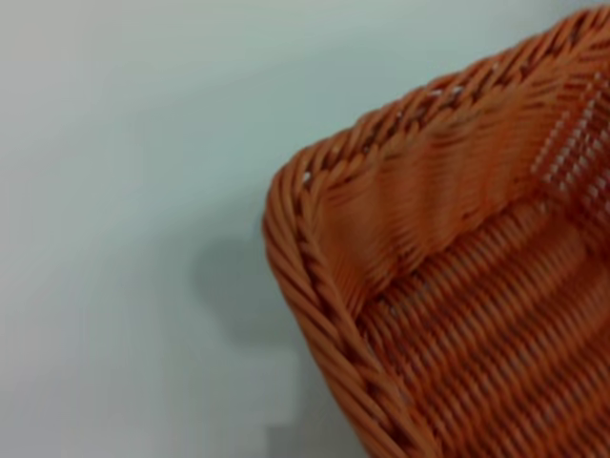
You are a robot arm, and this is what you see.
* **measured depth of the spot at pixel (116,148):** 350 mm
* **range to the spot at pixel (262,34):** 384 mm
* **the spot at pixel (78,125) to the spot at pixel (233,87) dist:** 97 mm
* **the spot at pixel (69,50) distance to camera:** 378 mm
* **the spot at pixel (206,310)/the spot at pixel (233,87) farther from lens:** the spot at pixel (233,87)
* **distance from camera to the spot at pixel (78,125):** 356 mm
* **the spot at pixel (85,155) depth:** 348 mm
